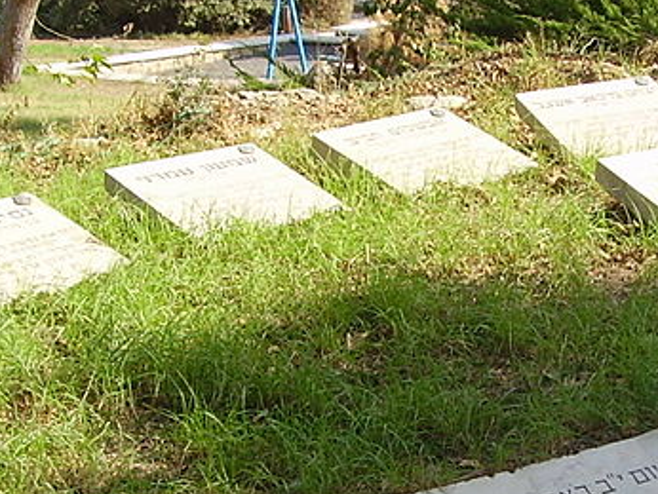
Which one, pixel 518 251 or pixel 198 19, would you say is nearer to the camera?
pixel 518 251

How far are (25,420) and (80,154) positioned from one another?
9.17ft

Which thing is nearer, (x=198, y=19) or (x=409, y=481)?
(x=409, y=481)

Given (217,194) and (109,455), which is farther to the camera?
(217,194)

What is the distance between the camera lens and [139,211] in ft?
16.8

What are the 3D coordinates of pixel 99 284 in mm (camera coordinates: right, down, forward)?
(-684, 113, 4463)

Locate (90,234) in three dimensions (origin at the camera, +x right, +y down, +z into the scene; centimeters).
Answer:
(-78, -4, 487)

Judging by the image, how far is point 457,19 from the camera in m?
8.69

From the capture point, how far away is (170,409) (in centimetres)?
387

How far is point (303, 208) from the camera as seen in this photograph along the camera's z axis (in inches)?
203

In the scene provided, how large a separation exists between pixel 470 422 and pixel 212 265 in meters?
1.29

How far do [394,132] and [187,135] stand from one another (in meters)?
1.16

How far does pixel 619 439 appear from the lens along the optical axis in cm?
365

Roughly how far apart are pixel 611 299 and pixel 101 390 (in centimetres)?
161

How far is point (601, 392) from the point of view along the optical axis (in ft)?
12.5

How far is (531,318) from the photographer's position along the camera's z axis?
427cm

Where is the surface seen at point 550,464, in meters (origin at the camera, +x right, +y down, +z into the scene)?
(0.54, 0.53, 3.50)

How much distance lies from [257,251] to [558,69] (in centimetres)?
311

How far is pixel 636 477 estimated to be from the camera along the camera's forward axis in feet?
11.4

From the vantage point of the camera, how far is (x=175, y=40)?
2410 cm

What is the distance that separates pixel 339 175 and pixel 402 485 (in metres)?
2.31

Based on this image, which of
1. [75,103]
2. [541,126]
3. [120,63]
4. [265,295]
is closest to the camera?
[265,295]

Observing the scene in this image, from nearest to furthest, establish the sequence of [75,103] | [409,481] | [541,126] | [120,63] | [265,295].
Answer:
1. [409,481]
2. [265,295]
3. [541,126]
4. [75,103]
5. [120,63]
